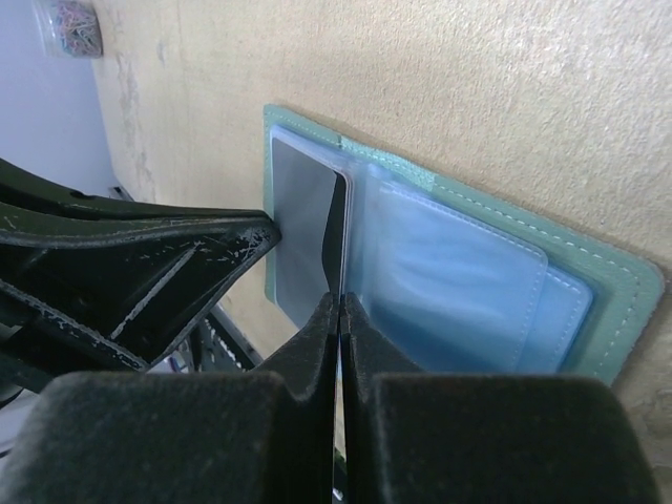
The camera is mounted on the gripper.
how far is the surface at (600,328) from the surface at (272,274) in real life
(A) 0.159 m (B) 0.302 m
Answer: A
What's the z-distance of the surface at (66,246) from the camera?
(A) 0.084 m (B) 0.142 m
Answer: B
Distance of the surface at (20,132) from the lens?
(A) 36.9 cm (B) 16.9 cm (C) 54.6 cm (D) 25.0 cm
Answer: C
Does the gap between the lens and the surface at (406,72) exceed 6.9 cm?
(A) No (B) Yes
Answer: B
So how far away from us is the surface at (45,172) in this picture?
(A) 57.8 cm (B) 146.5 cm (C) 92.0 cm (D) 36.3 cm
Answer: A
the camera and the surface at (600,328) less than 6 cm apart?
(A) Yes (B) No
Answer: B
